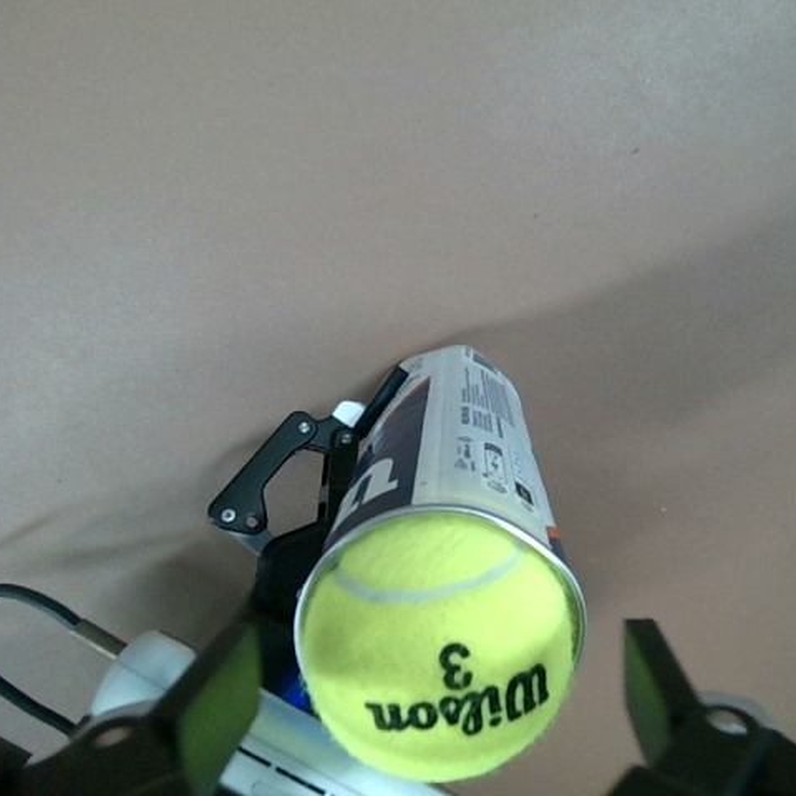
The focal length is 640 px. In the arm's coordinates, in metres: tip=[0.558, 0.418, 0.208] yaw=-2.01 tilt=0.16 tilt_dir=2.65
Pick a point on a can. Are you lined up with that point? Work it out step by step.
Can: pixel (450, 446)
Spot straight below the gripper: (442, 634)
Error right in the picture ≈ 0.001 m
Error up in the picture ≈ 0.036 m
Picture right, in the arm's axes = (cos(yaw), sin(yaw)) = (cos(-2.01), sin(-2.01)) = (-0.425, -0.905)
Picture up, in the arm's axes = (-sin(yaw), cos(yaw)) = (0.905, -0.425)
Move = error right × picture right + error up × picture up = 0.001 × (-0.425, -0.905) + 0.036 × (0.905, -0.425) = (0.032, -0.016) m
Goal = tip + move = (0.558, 0.418) + (0.032, -0.016) = (0.590, 0.402) m
Length of the move = √(0.032² + (-0.016)²) = 0.036 m
Lined up (within 0.02 m)? 0.036 ≥ 0.02, so no
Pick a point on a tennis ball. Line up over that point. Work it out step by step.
Tennis ball: pixel (438, 626)
Spot straight below the gripper: (442, 634)
Error right in the picture ≈ 0.001 m
Error up in the picture ≈ 0.015 m
Picture right, in the arm's axes = (cos(yaw), sin(yaw)) = (cos(-2.01), sin(-2.01)) = (-0.425, -0.905)
Picture up, in the arm's axes = (-sin(yaw), cos(yaw)) = (0.905, -0.425)
Move = error right × picture right + error up × picture up = 0.001 × (-0.425, -0.905) + 0.015 × (0.905, -0.425) = (0.013, -0.007) m
Goal = tip + move = (0.558, 0.418) + (0.013, -0.007) = (0.571, 0.411) m
Length of the move = √(0.013² + (-0.007)²) = 0.015 m
Lined up before moving (within 0.02 m)? 0.015 < 0.02, so yes
